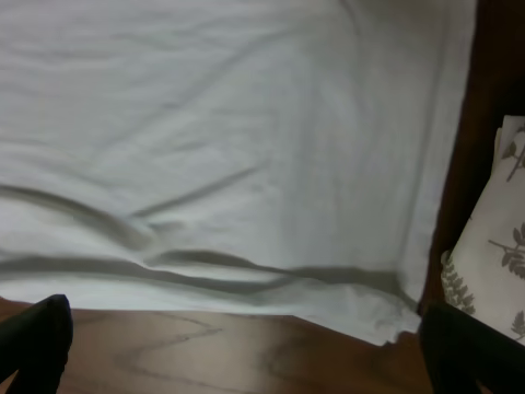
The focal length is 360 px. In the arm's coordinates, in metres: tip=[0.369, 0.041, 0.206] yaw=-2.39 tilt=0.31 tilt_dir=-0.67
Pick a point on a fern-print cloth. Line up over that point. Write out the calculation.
Fern-print cloth: at (522, 263)
Where the gripper would land: (257, 204)
Offset right in the picture ≈ 0.190 m
Offset up in the picture ≈ -0.032 m
Picture right, in the arm's axes = (cos(yaw), sin(yaw)) = (cos(-2.39), sin(-2.39)) = (-0.731, -0.683)
Picture up, in the arm's axes = (-sin(yaw), cos(yaw)) = (0.683, -0.731)
Move = offset right · picture right + offset up · picture up = 0.190 · (-0.731, -0.683) + (-0.032) · (0.683, -0.731) = (-0.161, -0.106) m
New position = tip + move = (0.369, 0.041) + (-0.161, -0.106) = (0.208, -0.065) m
Distance to move = √((-0.161)² + (-0.106)²) = 0.193 m
Lined up before the move (within 0.02 m)? 0.193 ≥ 0.02, so no
